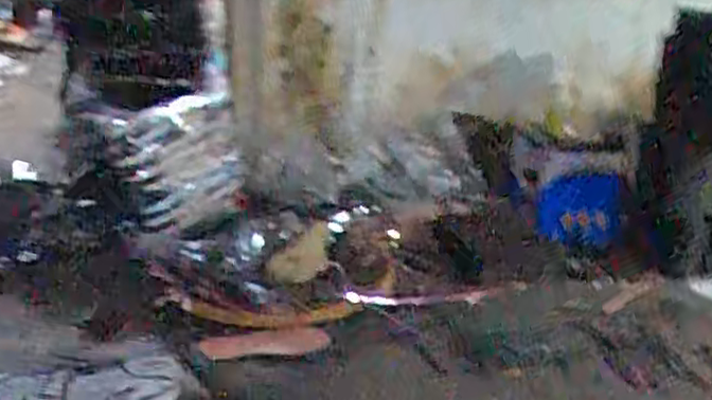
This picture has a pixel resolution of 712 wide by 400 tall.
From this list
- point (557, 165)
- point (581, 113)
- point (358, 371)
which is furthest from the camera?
point (581, 113)

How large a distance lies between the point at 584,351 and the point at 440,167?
514 mm

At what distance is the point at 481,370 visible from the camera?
1336 millimetres

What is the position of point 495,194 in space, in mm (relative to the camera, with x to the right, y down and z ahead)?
(327, -14, 1694)

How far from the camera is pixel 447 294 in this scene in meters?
1.702

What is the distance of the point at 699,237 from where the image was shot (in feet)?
5.143

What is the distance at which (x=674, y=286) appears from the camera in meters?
1.596

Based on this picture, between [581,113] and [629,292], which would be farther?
[581,113]

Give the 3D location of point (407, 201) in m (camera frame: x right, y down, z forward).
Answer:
(0.128, 0.004, 1.804)

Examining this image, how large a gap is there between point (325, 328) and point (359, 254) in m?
0.310

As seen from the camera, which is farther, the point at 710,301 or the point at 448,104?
the point at 448,104

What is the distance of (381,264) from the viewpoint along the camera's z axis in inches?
64.71

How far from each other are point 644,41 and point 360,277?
4.870 feet

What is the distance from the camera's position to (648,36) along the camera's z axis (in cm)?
236.2

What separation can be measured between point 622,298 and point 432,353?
0.426m

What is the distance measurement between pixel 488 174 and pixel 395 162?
0.720ft

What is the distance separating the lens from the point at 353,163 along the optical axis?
166.6cm

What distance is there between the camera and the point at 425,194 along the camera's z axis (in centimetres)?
180.7

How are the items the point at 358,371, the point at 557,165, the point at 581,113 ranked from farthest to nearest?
the point at 581,113
the point at 557,165
the point at 358,371

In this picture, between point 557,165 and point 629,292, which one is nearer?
point 629,292

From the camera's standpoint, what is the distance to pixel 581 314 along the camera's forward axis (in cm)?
153.3

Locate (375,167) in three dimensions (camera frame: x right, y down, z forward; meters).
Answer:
(0.046, -0.075, 1.675)

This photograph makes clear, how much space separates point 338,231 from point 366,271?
0.354 feet
